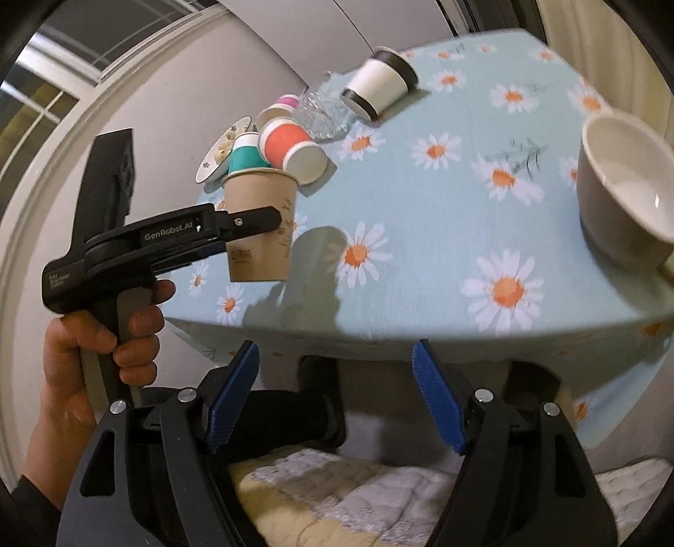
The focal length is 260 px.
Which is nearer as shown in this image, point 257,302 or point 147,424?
point 147,424

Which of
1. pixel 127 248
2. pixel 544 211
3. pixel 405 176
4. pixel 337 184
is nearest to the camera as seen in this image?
pixel 127 248

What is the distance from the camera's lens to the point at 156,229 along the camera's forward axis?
110 millimetres

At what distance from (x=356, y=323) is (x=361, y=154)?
19.8 cm

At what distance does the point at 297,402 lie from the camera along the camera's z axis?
0.512 metres

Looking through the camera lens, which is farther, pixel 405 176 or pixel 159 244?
pixel 405 176

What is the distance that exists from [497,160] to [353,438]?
647 mm

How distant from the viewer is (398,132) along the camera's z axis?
25.9cm

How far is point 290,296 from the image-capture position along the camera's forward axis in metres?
0.261

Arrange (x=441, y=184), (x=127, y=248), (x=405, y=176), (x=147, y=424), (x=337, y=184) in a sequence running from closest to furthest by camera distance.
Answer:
(x=147, y=424) < (x=127, y=248) < (x=441, y=184) < (x=405, y=176) < (x=337, y=184)

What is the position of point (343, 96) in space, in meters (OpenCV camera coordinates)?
(0.013, -0.228, 0.263)

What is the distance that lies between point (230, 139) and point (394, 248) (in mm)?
517

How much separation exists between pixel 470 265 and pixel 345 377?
552 millimetres

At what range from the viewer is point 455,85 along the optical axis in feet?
0.772

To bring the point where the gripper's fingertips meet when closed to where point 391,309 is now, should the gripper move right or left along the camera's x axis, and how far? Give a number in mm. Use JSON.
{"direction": "right", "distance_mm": 43}

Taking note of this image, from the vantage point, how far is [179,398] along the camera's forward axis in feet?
0.226

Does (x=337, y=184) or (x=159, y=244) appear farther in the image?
(x=337, y=184)

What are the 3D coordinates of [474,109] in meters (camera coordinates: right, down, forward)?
(0.156, -0.189, 0.209)

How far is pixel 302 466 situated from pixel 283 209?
41.6cm

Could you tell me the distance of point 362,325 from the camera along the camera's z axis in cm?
20.4

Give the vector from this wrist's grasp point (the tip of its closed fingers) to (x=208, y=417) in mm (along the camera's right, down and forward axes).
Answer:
(-40, 6, -64)

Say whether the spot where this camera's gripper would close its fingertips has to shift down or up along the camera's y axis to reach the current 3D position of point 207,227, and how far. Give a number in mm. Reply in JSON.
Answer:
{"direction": "up", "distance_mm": 65}

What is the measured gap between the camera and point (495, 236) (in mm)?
165

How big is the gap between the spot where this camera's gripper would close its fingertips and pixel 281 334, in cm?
15.1

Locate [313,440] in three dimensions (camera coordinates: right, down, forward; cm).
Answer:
(-4.8, 38.2, 53.0)

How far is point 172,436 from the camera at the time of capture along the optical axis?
5.3 centimetres

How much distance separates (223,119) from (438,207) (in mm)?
1115
